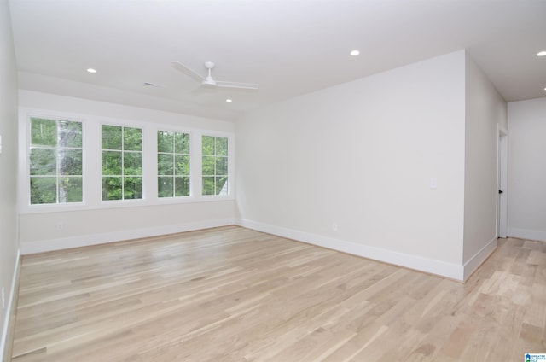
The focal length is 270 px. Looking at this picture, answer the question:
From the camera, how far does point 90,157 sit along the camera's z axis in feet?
15.8

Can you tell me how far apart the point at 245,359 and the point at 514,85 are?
552cm

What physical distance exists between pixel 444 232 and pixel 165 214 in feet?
16.4

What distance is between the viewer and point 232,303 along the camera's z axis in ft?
8.71

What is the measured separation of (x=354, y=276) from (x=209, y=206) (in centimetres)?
399

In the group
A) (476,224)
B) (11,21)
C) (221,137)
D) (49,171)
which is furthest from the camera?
(221,137)

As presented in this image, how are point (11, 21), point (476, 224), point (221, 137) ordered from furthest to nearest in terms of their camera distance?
point (221, 137)
point (476, 224)
point (11, 21)

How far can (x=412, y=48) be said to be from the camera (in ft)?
10.3

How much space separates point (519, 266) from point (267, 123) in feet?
15.6

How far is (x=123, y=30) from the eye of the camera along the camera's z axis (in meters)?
2.78

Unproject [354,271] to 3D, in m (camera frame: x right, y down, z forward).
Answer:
(1.06, 1.18, 3.51)

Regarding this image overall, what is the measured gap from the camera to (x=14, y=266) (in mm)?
3094

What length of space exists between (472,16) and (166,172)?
5.46m

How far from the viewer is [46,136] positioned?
448cm

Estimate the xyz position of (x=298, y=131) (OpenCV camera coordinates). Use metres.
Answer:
(0.48, -0.94, 5.18)

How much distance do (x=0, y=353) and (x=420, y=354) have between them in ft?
8.92

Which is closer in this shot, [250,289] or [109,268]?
[250,289]

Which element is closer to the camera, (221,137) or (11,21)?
(11,21)

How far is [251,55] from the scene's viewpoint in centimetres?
333

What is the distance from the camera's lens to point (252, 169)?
20.6 feet

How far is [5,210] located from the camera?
7.25 ft

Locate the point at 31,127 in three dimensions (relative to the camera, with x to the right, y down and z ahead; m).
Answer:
(-3.88, -0.86, 4.34)

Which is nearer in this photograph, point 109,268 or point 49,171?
point 109,268
